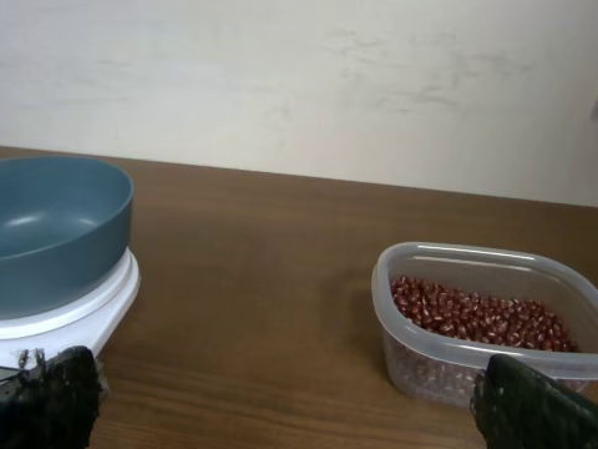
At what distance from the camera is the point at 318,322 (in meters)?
0.353

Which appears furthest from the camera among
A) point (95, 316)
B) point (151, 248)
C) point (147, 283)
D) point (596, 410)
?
point (151, 248)

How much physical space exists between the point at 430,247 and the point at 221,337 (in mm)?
186

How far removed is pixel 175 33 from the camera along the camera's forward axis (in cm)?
54.7

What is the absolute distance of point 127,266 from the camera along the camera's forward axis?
0.344 meters

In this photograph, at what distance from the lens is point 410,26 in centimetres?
51.5

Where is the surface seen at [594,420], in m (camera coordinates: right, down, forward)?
(0.045, 0.030, 0.062)

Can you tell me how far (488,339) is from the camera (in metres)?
0.284

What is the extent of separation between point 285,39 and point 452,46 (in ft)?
0.712

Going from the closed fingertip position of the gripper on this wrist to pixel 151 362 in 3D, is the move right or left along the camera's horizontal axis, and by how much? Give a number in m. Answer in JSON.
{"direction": "left", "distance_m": 0.110}

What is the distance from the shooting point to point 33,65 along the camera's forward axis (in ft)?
1.932

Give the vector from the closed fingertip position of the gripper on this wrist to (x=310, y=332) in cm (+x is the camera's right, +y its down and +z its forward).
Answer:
(1.1, 5.6, 24.7)

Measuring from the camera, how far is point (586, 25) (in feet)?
1.616

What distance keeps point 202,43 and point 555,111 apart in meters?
0.487

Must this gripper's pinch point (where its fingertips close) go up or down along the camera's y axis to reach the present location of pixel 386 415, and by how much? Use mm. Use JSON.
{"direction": "down", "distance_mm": 97}

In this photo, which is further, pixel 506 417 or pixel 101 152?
pixel 101 152

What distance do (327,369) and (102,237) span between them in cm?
19.0

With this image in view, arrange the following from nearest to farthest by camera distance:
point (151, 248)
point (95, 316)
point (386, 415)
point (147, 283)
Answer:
point (386, 415)
point (95, 316)
point (147, 283)
point (151, 248)

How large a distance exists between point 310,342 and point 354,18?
41.0 centimetres

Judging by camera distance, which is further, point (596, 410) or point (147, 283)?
point (147, 283)

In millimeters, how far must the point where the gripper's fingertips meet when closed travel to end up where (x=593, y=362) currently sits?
228

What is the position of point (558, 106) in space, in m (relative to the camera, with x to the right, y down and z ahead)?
(0.347, -0.158, 0.542)

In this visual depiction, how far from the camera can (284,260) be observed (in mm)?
430

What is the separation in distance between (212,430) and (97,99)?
53.4cm

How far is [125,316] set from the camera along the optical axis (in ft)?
1.119

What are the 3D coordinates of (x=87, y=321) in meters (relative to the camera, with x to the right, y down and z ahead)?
(-0.159, 0.073, 0.301)
